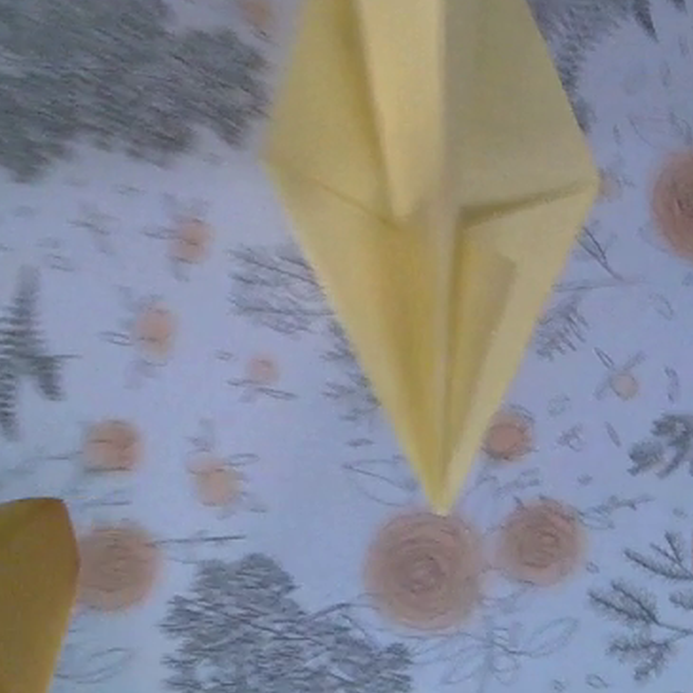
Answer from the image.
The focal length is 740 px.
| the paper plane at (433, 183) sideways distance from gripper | 2 cm to the right |
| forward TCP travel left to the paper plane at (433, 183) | 16 cm |
